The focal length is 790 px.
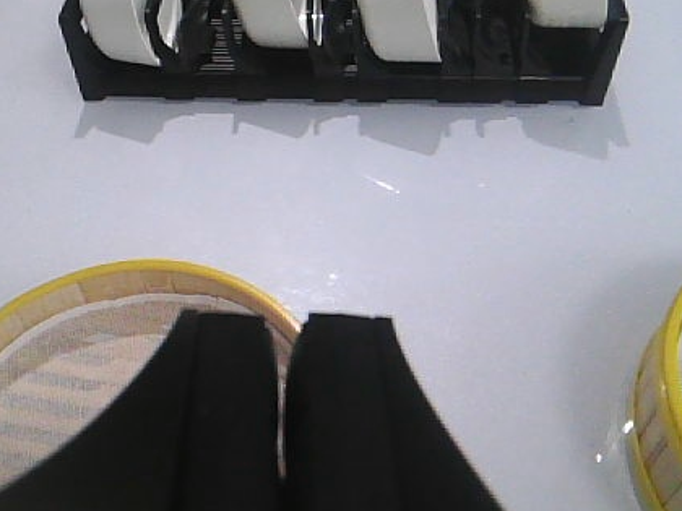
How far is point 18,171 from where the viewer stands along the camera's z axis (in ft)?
1.867

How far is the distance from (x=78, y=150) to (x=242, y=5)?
0.537 ft

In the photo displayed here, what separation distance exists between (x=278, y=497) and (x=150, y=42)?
550 mm

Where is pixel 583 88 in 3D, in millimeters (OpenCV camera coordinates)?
(179, -124, 597)

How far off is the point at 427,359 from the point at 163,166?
0.239 m

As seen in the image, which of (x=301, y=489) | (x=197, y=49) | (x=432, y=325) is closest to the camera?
(x=301, y=489)

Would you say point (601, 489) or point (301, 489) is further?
point (601, 489)

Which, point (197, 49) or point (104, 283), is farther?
point (197, 49)

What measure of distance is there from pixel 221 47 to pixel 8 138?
181 millimetres

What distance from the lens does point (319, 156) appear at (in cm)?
57.8

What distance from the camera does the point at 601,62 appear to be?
57.5 centimetres

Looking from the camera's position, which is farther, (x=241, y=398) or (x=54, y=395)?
(x=54, y=395)

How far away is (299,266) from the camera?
518 mm

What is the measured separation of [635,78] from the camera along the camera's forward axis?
24.67 inches

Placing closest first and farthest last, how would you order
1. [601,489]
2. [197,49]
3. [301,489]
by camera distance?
[301,489] < [601,489] < [197,49]

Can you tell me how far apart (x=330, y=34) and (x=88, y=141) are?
205mm

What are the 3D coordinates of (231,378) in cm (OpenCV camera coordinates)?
(-1.3, 1.5, 9.9)

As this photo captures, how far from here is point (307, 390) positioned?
97 millimetres

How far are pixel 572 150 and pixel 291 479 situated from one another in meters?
0.536

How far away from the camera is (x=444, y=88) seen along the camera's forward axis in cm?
60.1

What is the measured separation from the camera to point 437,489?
0.270 ft

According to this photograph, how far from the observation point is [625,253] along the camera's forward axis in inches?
20.71

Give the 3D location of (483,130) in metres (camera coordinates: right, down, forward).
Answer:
(0.105, -0.093, 0.593)
